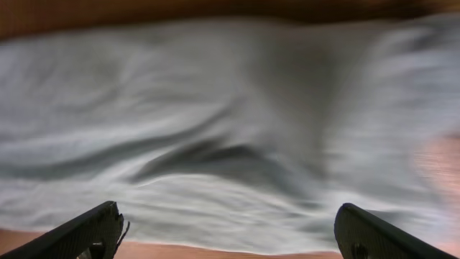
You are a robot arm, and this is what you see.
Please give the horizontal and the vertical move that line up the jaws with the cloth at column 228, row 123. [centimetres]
right 0.0, up 1.3
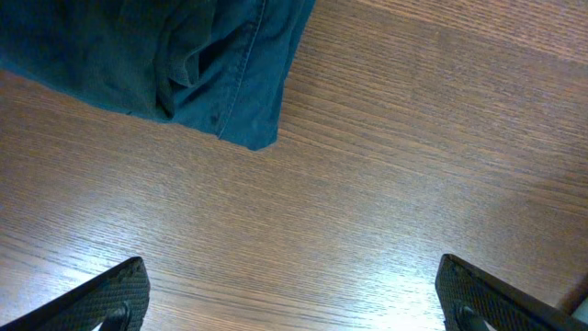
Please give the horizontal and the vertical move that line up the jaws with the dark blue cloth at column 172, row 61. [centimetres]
left 6.2, up 5.3
